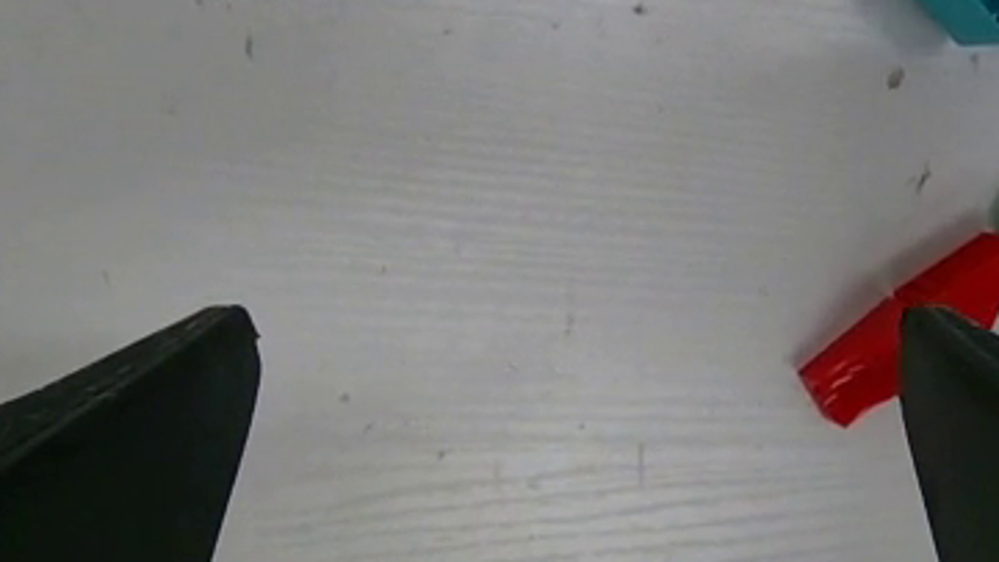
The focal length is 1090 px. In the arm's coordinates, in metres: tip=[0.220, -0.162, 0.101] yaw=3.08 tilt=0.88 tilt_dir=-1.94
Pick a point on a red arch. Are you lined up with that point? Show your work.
Red arch: at (862, 361)
Spot straight below the gripper: (438, 263)
Gap right in the image ≈ 0.103 m
Gap up in the image ≈ -0.028 m
Image right, in the arm's axes = (cos(yaw), sin(yaw)) = (cos(3.08), sin(3.08)) = (-0.998, 0.062)
Image up, in the arm's axes = (-sin(yaw), cos(yaw)) = (-0.062, -0.998)
Move = gap right * image right + gap up * image up = 0.103 * (-0.998, 0.062) + (-0.028) * (-0.062, -0.998) = (-0.101, 0.034) m
New position = tip + move = (0.220, -0.162) + (-0.101, 0.034) = (0.119, -0.128) m
Distance to move = sqrt((-0.101)^2 + 0.034^2) = 0.107 m
Lined up (within 0.02 m)? 0.107 >= 0.02, so no
